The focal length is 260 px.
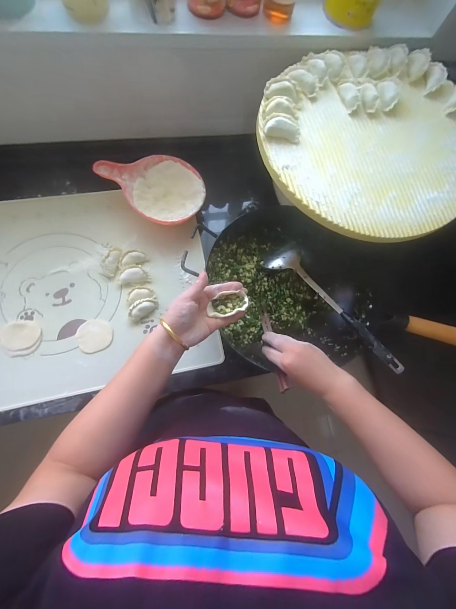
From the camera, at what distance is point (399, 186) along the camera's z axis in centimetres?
43.7

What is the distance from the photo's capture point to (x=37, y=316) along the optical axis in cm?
52.3

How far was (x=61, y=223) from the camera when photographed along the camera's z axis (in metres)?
0.58

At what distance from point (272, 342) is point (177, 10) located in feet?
2.00

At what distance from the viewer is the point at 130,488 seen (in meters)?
0.20

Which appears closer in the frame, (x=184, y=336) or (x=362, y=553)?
(x=362, y=553)

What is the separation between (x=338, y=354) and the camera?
0.50 metres

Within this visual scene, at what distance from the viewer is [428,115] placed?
468 mm

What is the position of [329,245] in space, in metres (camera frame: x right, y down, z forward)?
(0.221, -0.130, 0.563)

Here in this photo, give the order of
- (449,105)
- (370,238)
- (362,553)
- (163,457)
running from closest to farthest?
(362,553) → (163,457) → (370,238) → (449,105)

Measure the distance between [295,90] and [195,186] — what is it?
25.6 centimetres

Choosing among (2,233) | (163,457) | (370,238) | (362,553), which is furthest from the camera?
(2,233)

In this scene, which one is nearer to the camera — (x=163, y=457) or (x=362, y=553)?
(x=362, y=553)

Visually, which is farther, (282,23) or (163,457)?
(282,23)

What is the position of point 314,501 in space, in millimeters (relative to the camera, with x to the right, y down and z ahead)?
(69, 157, 205)

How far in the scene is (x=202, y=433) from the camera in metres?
0.47

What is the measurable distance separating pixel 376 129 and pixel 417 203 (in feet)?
0.51

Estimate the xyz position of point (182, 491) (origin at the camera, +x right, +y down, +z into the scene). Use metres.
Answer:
(-0.035, 0.143, 0.198)

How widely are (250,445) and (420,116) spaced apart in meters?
0.62

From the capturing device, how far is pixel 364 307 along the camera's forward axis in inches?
20.72

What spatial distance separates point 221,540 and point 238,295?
289mm

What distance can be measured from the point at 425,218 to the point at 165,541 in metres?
0.54

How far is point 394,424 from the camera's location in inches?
12.94
